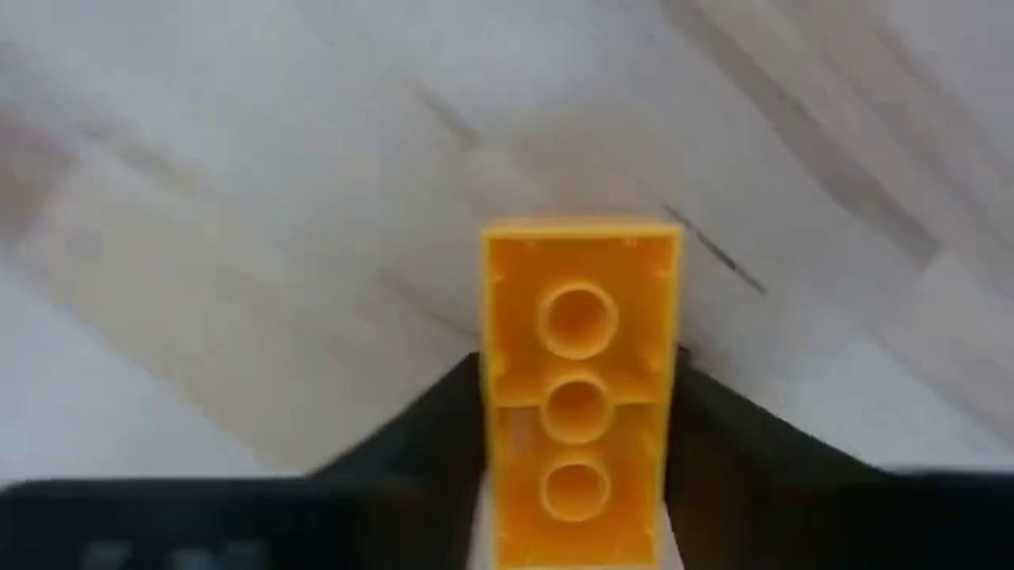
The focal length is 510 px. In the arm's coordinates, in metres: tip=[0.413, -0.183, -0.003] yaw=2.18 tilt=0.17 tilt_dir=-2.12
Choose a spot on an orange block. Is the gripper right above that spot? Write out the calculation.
Orange block: at (579, 364)
Where the gripper would land: (563, 375)
Gap right in the image ≈ 0.002 m
Gap up in the image ≈ 0.010 m
Image right, in the arm's axes = (cos(yaw), sin(yaw)) = (cos(2.18), sin(2.18)) = (-0.572, 0.820)
Image up, in the arm's axes = (-sin(yaw), cos(yaw)) = (-0.820, -0.572)
Move = gap right · image right + gap up · image up = 0.002 · (-0.572, 0.820) + 0.010 · (-0.820, -0.572) = (-0.009, -0.004) m
Goal = tip + move = (0.413, -0.183) + (-0.009, -0.004) = (0.404, -0.187) m
Distance to move = √((-0.009)² + (-0.004)²) = 0.010 m
Lined up (within 0.02 m)? 0.010 < 0.02, so yes
